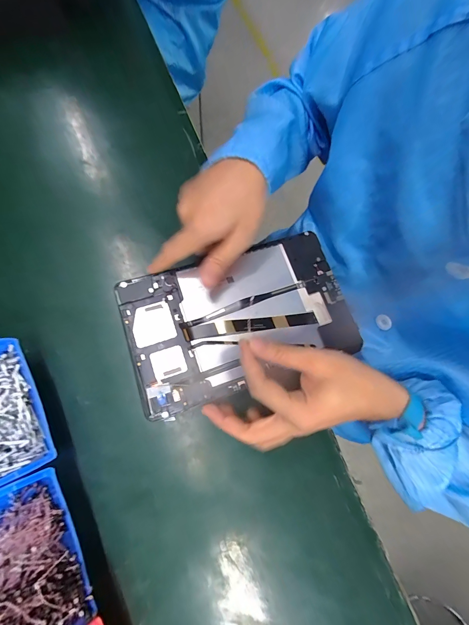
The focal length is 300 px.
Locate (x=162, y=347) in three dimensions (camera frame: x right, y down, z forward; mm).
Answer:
(-76, 37, 315)

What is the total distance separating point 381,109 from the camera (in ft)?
0.85

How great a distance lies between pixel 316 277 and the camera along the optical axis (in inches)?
13.73

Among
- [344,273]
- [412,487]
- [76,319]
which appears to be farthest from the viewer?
[344,273]

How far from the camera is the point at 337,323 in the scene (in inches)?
13.24

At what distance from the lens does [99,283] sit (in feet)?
1.18

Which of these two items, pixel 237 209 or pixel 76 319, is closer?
pixel 237 209

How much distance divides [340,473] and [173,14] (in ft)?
2.88

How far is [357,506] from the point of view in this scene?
0.31 m

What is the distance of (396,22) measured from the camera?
232 millimetres

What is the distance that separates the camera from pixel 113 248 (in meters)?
0.36

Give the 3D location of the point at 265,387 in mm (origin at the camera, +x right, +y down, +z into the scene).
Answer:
(27, 64, 255)

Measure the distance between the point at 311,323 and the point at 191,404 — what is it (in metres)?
0.16

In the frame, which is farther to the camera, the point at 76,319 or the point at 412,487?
the point at 76,319

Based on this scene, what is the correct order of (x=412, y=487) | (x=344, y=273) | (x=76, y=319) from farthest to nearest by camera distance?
(x=344, y=273) > (x=76, y=319) > (x=412, y=487)

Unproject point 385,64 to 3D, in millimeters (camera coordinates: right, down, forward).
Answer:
(124, -203, 244)

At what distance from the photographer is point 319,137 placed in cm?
39.0

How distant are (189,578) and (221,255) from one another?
31.3cm

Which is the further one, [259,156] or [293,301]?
[293,301]

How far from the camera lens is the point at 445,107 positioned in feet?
0.72

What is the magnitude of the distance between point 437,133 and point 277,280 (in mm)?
187

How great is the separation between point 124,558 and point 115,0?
0.72 meters

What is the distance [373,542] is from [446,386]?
0.574 feet
